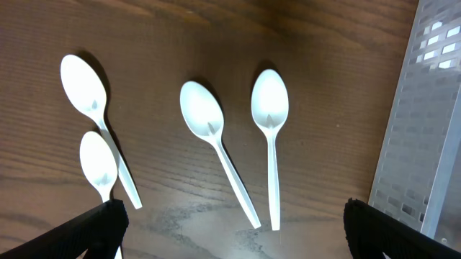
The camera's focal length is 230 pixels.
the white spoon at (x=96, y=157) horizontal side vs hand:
left
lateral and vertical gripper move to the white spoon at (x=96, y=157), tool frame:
left 13.7 centimetres / down 5.7 centimetres
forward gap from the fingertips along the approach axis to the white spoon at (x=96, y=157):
12.9 centimetres
